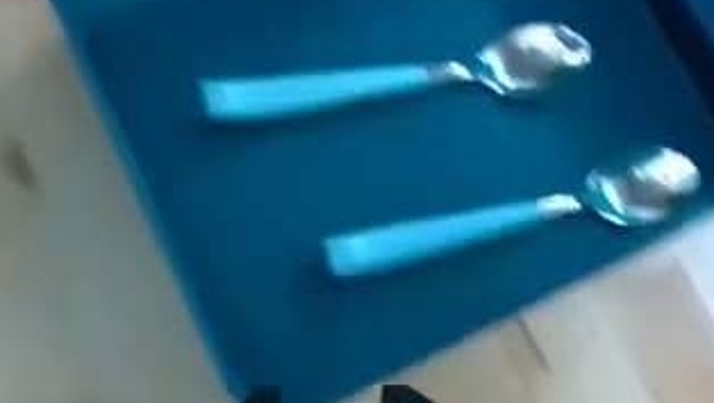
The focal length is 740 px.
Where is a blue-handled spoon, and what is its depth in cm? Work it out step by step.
Pixel: (537, 53)
Edge pixels: (210, 116), (591, 49)
Apparent size = sqrt((591 - 210)**2 + (116 - 49)**2) = 387 px
True size ~ 15.4 cm
Distance = focal length * true size / apparent size = 740 * 15.4 / 387 = 29.4 cm
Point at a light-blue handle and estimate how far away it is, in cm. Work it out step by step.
Pixel: (244, 99)
Edge pixels: (204, 102), (429, 85)
Apparent size = sqrt((429 - 204)**2 + (102 - 85)**2) = 226 px
True size ~ 8.9 cm
Distance = focal length * true size / apparent size = 740 * 8.9 / 226 = 29.1 cm
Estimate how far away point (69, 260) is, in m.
0.265
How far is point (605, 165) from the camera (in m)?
0.299
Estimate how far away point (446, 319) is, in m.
0.276
